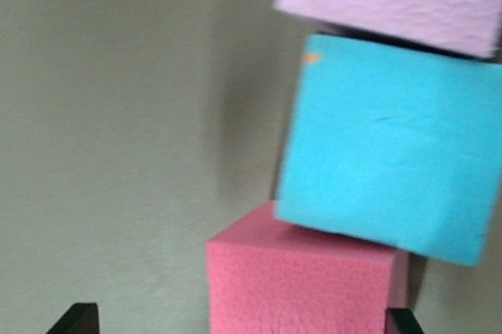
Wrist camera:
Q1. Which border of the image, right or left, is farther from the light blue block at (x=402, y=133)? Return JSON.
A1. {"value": "left"}

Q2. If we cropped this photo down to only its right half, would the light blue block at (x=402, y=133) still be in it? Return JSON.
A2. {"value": "yes"}

